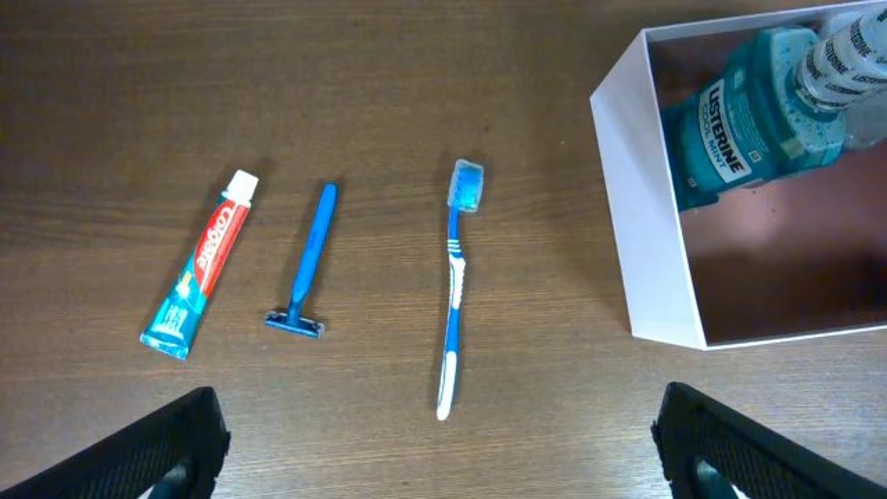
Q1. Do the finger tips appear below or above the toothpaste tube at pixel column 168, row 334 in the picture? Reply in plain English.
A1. The finger tips appear below the toothpaste tube at pixel column 168, row 334 in the picture.

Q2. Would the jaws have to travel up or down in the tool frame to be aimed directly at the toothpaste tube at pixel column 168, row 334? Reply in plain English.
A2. Shift down.

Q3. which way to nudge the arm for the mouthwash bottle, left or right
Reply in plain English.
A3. right

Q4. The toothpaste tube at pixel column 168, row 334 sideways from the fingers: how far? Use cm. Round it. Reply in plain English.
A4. Maybe 20 cm left.

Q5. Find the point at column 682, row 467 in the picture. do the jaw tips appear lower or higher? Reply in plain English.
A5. The jaw tips are higher in the picture.

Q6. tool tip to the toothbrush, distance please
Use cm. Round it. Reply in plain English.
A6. Estimated at 25 cm.

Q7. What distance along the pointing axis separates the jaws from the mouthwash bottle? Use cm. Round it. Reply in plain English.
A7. Approximately 16 cm.

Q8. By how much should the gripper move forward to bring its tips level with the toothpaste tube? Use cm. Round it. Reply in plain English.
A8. Close to 19 cm.

